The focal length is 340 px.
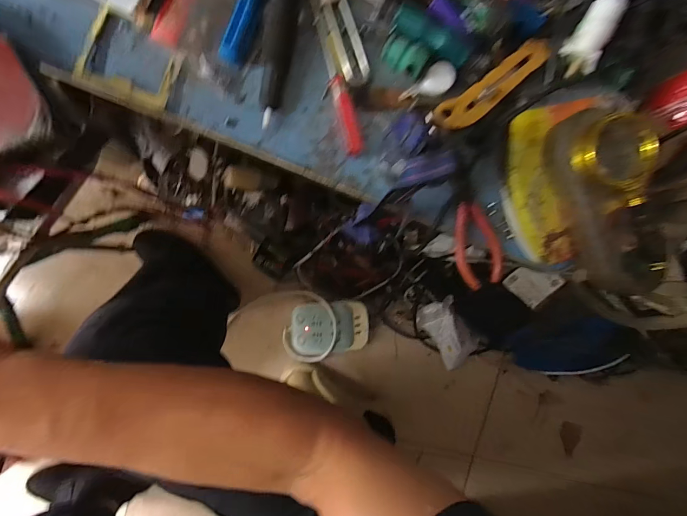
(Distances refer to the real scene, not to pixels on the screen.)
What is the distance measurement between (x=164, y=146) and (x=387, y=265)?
1.640 ft

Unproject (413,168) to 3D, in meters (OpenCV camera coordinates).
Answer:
(0.059, -0.075, 0.289)

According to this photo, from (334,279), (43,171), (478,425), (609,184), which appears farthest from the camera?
(478,425)

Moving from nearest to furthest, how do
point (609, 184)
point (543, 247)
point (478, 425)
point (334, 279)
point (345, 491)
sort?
point (345, 491), point (609, 184), point (543, 247), point (334, 279), point (478, 425)

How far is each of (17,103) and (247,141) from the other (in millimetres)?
171

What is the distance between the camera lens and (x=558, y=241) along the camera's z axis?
0.362m

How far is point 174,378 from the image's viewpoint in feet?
0.886

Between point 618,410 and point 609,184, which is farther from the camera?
point 618,410

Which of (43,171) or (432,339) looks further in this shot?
(432,339)

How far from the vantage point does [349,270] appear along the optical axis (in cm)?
76.7

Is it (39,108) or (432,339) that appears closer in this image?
(39,108)

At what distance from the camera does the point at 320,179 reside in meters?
0.358

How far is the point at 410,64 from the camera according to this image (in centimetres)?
33.7

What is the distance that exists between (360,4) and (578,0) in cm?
22.6

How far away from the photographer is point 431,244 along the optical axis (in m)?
0.676

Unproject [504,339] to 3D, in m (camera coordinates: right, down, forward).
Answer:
(0.398, 0.200, 0.850)

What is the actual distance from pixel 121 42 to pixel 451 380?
928 mm

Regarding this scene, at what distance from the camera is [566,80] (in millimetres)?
371

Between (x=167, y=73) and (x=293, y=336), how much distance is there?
60.3 centimetres

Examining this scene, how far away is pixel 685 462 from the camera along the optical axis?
0.733 metres

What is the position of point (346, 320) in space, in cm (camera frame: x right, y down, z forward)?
(0.6, 14.2, 78.8)

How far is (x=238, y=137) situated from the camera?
1.128ft

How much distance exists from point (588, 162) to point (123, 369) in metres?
0.431
